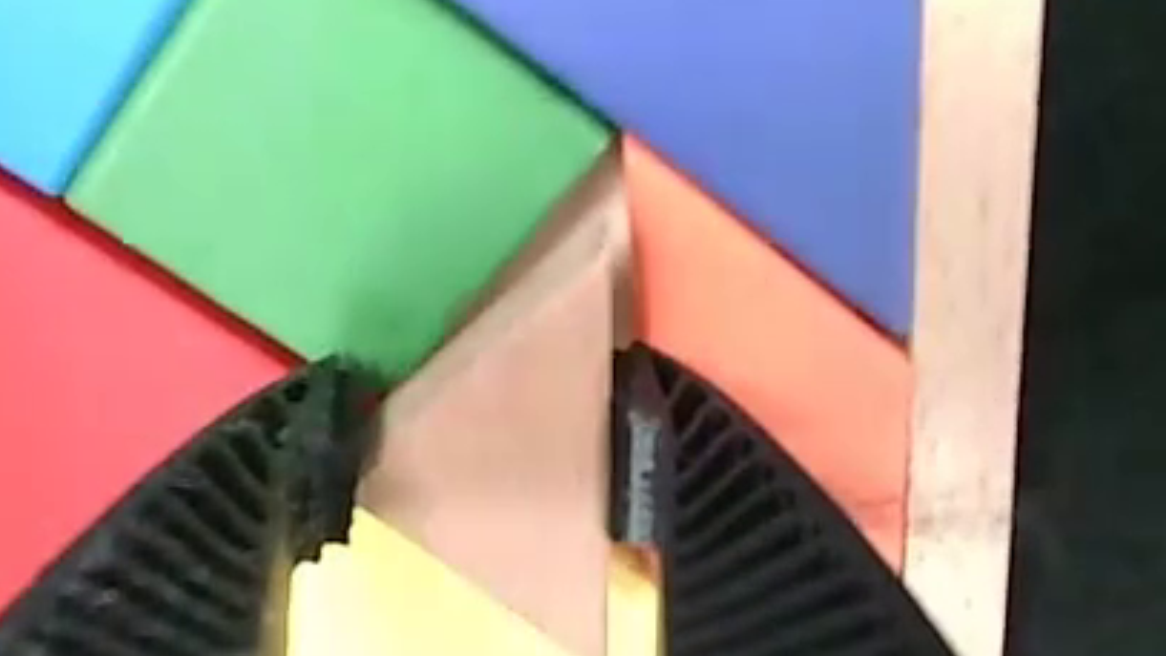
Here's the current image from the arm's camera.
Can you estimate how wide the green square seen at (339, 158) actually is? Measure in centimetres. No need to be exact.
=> 4 cm wide.
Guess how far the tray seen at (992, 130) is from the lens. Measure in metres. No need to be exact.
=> Roughly 0.13 m.
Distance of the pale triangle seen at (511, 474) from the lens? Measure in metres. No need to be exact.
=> Estimated at 0.13 m.
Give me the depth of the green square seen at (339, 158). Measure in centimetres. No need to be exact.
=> It's 13 cm away.
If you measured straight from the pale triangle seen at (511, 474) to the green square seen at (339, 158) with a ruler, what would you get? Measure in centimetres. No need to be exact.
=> That's roughly 4 cm.
